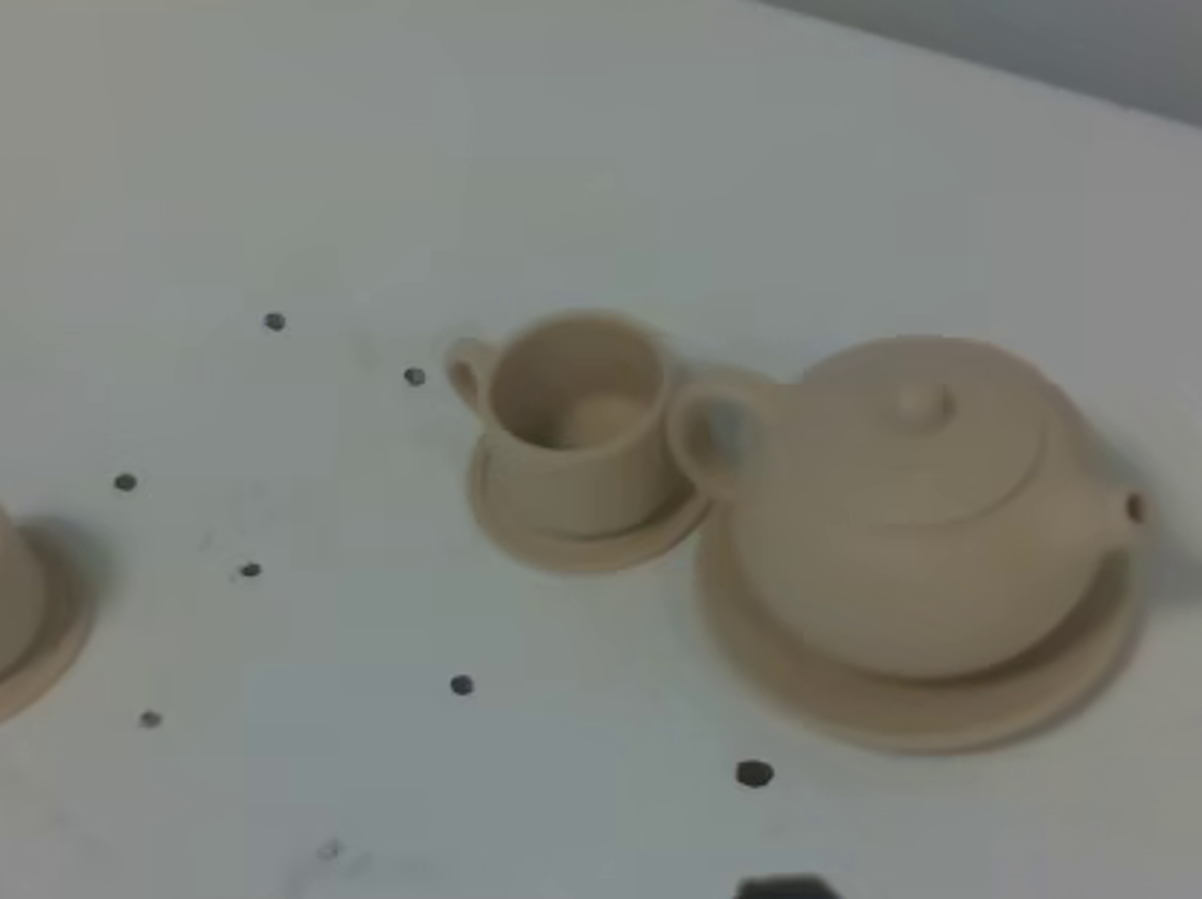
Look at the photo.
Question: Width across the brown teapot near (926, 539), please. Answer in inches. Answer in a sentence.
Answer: The real width of the brown teapot near (926, 539) is roughly 3.3 inches.

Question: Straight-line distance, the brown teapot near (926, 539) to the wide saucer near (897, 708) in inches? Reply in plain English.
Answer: Straight-line distance, the brown teapot near (926, 539) to the wide saucer near (897, 708): 2.1 inches.

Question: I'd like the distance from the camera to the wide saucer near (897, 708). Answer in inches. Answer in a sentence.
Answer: The distance between the lens and the wide saucer near (897, 708) is 17.1 inches.

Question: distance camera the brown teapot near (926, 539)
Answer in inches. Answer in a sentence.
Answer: As far as I can tell, the brown teapot near (926, 539) is 15.7 inches from the camera.

